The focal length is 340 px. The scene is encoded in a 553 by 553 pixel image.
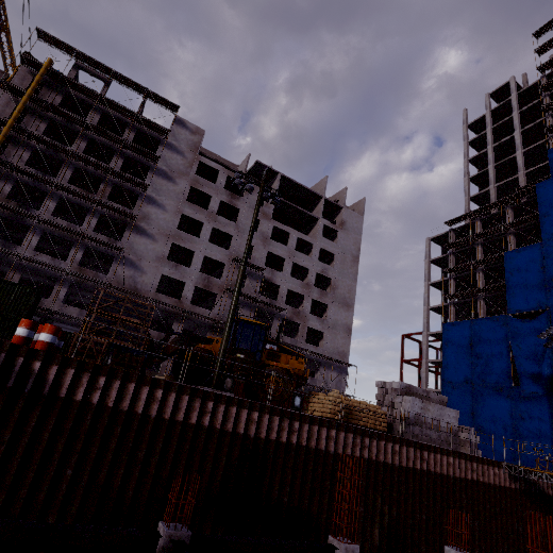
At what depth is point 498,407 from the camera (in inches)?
1497

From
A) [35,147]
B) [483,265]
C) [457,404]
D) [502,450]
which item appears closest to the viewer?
[35,147]

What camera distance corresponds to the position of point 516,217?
49.1m

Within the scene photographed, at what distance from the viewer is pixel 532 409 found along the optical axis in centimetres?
3545

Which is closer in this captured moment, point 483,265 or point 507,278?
point 507,278

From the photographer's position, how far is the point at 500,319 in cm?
4126

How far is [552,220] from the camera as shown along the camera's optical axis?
40550 millimetres

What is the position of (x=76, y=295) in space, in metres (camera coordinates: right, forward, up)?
(-23.86, 38.72, -2.21)

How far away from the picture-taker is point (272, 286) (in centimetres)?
4684

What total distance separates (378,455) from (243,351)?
809 cm

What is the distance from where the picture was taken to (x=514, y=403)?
36936 millimetres

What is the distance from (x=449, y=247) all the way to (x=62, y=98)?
53.6 m

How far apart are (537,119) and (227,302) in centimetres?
5749

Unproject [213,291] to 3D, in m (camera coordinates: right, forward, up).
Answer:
(-7.56, 39.53, -1.82)

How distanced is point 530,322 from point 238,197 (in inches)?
1422

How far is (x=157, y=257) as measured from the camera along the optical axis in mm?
37111

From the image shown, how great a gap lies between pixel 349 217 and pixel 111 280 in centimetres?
3649

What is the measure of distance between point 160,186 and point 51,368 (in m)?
32.6

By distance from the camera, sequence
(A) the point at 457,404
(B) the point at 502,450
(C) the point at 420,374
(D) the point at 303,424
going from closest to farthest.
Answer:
(D) the point at 303,424 → (B) the point at 502,450 → (A) the point at 457,404 → (C) the point at 420,374

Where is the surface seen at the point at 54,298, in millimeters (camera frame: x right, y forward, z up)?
(-21154, 30900, -2073)

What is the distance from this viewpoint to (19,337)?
10832 millimetres

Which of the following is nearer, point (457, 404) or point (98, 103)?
point (98, 103)

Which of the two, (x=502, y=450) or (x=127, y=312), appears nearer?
(x=127, y=312)
